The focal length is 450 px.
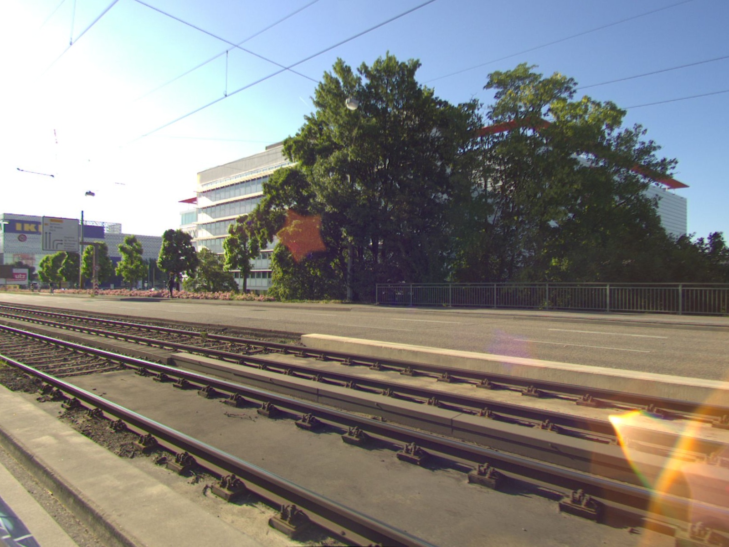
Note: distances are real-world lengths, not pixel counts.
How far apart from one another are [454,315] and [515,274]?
7521mm

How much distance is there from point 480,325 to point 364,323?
13.4ft

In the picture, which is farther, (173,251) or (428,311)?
(173,251)

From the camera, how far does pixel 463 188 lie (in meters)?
28.0

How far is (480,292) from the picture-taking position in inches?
1082

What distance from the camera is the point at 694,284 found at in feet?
68.1

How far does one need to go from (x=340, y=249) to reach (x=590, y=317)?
17684mm

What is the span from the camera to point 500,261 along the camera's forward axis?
28185 mm

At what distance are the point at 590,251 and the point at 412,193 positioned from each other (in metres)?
10.1

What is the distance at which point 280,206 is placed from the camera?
3007 centimetres

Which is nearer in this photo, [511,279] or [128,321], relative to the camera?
[128,321]

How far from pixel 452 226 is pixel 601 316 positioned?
12.2 meters

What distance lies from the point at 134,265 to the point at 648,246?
50815mm

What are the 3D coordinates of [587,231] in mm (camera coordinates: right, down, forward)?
(11444, -2089, 23786)

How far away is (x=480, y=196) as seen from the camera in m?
28.0

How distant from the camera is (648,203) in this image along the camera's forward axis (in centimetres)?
2395

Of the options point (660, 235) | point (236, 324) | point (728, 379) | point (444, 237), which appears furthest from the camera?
point (444, 237)

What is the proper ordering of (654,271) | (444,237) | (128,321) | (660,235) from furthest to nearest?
(444,237), (660,235), (654,271), (128,321)

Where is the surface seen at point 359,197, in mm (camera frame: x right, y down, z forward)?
(-341, -4547, 28036)

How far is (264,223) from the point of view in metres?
30.5

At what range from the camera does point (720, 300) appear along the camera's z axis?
76.0 ft

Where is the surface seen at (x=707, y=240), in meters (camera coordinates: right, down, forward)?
(15.99, -1.49, 21.89)

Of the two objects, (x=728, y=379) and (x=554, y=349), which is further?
(x=554, y=349)
